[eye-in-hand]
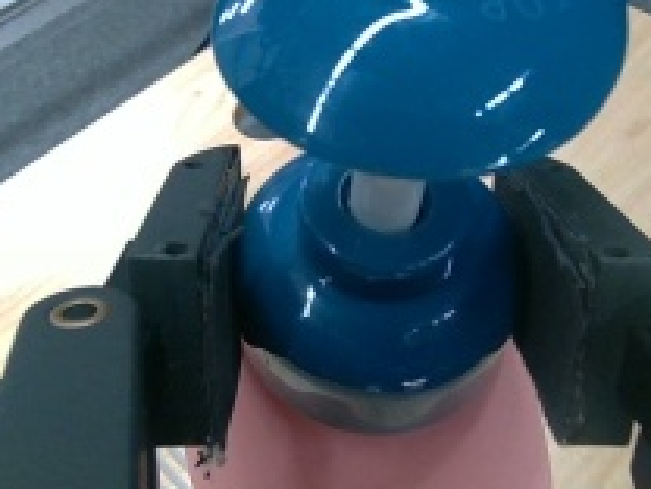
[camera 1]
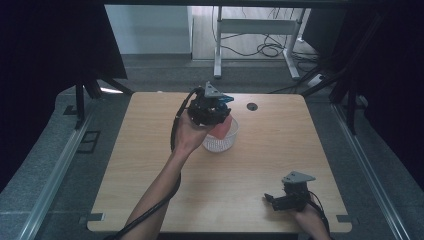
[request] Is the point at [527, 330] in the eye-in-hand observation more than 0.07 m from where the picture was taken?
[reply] yes
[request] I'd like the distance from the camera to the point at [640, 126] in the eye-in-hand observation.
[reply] 0.418 m
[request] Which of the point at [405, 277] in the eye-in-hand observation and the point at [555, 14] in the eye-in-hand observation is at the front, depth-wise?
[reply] the point at [555, 14] in the eye-in-hand observation
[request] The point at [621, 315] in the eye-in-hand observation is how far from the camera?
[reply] 0.080 m
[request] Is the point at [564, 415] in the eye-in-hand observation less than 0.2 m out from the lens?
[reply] yes
